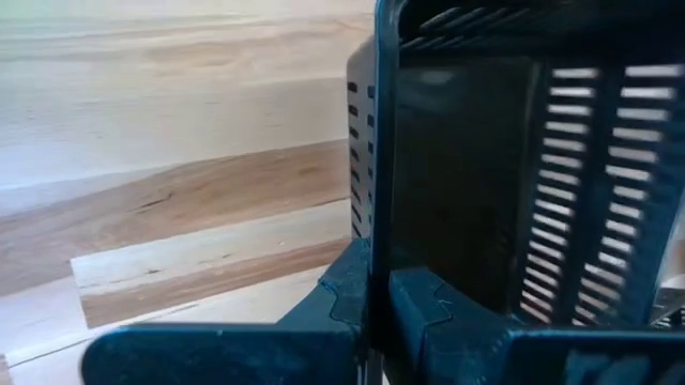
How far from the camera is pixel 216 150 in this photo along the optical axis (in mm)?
222

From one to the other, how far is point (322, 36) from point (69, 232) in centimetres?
20.0

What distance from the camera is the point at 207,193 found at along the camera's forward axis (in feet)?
0.728

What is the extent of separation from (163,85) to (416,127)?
154 mm

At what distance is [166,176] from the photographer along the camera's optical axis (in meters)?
0.213

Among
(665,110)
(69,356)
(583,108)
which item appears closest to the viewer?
(665,110)

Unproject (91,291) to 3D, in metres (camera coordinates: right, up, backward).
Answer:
(-0.150, -0.057, -0.204)

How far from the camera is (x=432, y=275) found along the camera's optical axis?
7.9 centimetres

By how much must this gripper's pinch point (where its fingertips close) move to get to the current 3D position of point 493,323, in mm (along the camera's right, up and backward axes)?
(15, -3, 51)

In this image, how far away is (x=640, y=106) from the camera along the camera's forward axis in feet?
0.521

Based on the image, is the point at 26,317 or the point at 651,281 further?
the point at 26,317

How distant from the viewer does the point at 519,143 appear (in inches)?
7.91

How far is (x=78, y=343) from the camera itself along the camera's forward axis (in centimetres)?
20.3

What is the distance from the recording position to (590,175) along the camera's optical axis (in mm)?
179

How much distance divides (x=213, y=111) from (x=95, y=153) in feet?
0.232

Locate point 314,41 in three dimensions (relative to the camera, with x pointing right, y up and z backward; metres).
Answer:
(-0.021, 0.107, -0.240)

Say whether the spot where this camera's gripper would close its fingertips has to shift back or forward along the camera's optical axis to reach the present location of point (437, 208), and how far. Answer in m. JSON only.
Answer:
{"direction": "forward", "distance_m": 0.086}

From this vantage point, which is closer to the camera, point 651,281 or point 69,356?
point 651,281

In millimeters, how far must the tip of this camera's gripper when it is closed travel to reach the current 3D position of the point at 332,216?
144

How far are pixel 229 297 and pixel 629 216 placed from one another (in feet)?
0.759

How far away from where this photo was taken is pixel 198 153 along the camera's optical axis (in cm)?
21.8

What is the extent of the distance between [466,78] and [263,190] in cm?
14.2

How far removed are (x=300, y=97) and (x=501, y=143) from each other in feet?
0.436

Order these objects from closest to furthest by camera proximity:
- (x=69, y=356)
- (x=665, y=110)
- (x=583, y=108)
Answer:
(x=665, y=110) < (x=583, y=108) < (x=69, y=356)

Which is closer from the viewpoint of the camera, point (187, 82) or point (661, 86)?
point (661, 86)

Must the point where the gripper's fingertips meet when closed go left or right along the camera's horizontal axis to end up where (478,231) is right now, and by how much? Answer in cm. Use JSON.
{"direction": "right", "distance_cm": 6.9}

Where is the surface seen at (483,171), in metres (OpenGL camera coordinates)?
(0.079, 0.014, -0.198)
